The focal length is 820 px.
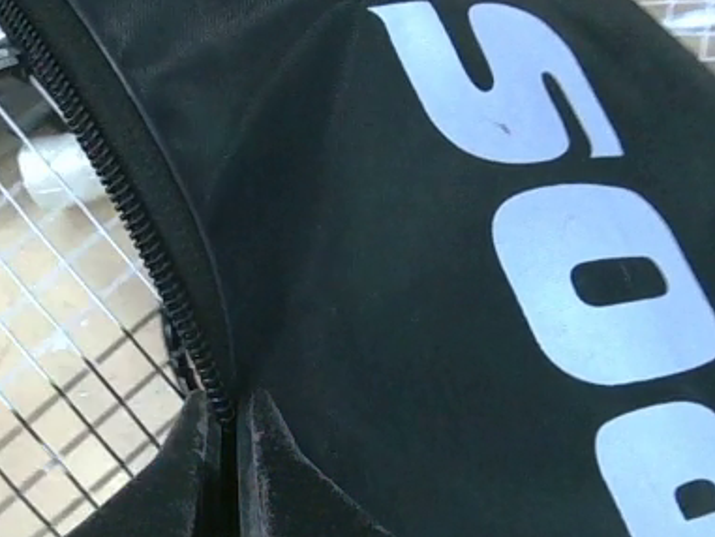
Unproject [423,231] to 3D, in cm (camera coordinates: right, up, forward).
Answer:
(1.2, 0.7, 16.1)

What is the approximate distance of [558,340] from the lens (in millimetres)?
163

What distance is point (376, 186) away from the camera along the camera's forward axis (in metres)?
0.160

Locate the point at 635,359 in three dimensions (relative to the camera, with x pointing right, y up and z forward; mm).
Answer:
(54, -18, 168)

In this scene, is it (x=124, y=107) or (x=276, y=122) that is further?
(x=276, y=122)

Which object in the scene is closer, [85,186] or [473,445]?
[473,445]

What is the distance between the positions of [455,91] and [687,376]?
0.074 metres

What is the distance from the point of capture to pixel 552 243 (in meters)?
0.171

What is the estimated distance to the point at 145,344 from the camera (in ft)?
1.024

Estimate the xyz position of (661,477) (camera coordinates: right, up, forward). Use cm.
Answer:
(5.7, -4.0, 16.1)

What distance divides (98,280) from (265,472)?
0.783 feet

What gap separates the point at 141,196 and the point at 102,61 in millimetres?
22

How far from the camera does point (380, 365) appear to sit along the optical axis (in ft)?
0.483

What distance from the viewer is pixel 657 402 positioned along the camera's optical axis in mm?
166

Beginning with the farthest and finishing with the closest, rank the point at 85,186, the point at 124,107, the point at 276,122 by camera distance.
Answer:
the point at 85,186 → the point at 276,122 → the point at 124,107

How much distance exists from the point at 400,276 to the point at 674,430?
62mm

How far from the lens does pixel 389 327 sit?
0.495ft

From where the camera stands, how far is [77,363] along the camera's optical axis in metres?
0.315

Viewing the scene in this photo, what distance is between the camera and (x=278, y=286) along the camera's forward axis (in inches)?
5.51

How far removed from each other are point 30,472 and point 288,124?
0.230 m

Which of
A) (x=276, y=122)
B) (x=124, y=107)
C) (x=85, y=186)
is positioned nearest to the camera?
(x=124, y=107)

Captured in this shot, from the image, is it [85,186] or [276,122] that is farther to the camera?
[85,186]
